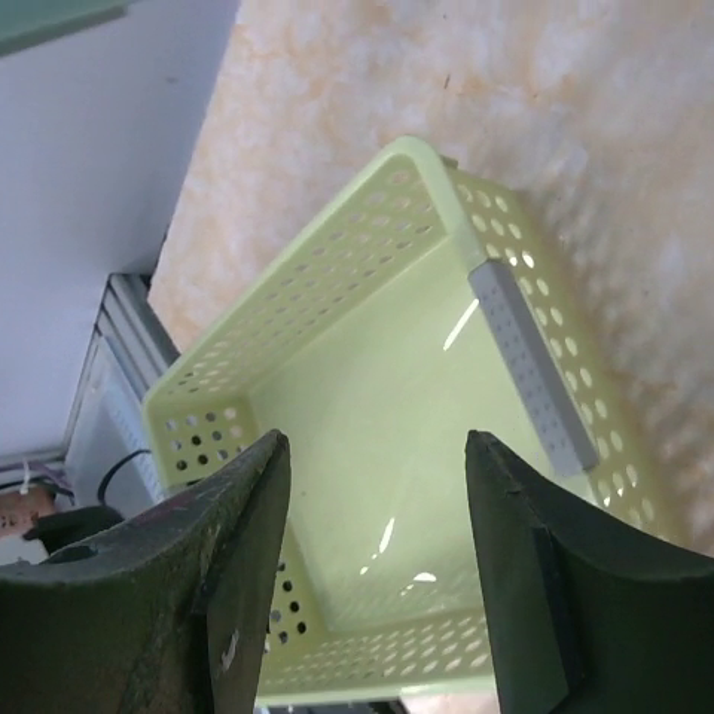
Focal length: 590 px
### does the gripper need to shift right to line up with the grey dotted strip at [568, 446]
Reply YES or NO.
YES

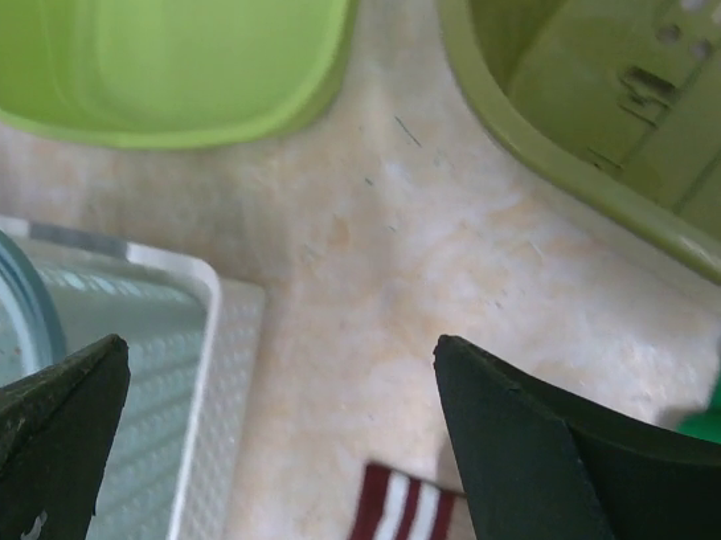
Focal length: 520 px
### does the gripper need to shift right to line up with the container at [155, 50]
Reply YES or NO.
NO

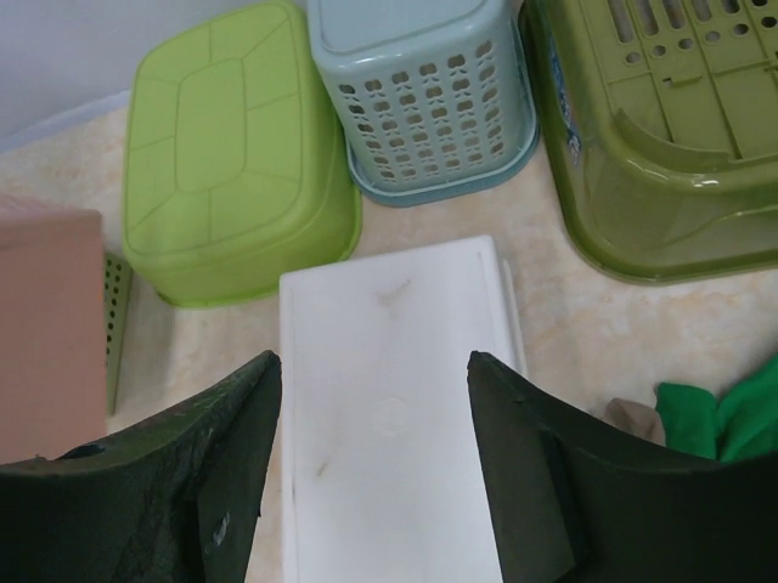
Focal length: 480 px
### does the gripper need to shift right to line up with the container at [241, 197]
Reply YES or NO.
NO

